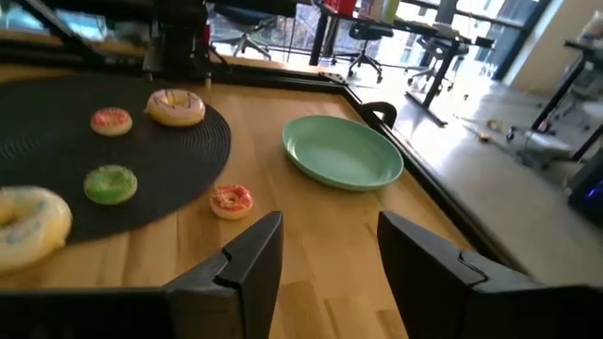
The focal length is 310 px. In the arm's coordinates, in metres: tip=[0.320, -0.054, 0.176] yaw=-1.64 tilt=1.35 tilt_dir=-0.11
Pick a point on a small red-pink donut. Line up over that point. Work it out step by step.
Small red-pink donut: pixel (231, 201)
Where the gripper would land: below the picture
Offset right in the picture: about -0.066 m
Offset up in the picture: about 0.193 m
Picture right, in the arm's axes = (cos(yaw), sin(yaw)) = (cos(-1.64), sin(-1.64)) = (-0.069, -0.998)
Picture up, in the arm's axes = (-sin(yaw), cos(yaw)) = (0.998, -0.069)
Move = offset right * picture right + offset up * picture up = -0.066 * (-0.069, -0.998) + 0.193 * (0.998, -0.069) = (0.197, 0.053) m
Target = tip + move = (0.320, -0.054) + (0.197, 0.053) = (0.517, -0.001) m
Length of the move = sqrt(0.197^2 + 0.053^2) = 0.204 m
Lined up before the move (within 0.02 m)? 0.204 >= 0.02, so no
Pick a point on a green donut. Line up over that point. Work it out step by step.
Green donut: pixel (109, 183)
Where the gripper would land: below the picture
Offset right in the picture: about -0.193 m
Offset up in the picture: about 0.179 m
Picture right, in the arm's axes = (cos(yaw), sin(yaw)) = (cos(-1.64), sin(-1.64)) = (-0.069, -0.998)
Picture up, in the arm's axes = (-sin(yaw), cos(yaw)) = (0.998, -0.069)
Move = offset right * picture right + offset up * picture up = -0.193 * (-0.069, -0.998) + 0.179 * (0.998, -0.069) = (0.192, 0.180) m
Target = tip + move = (0.320, -0.054) + (0.192, 0.180) = (0.512, 0.126) m
Length of the move = sqrt(0.192^2 + 0.180^2) = 0.263 m
Lined up before the move (within 0.02 m)? 0.263 >= 0.02, so no
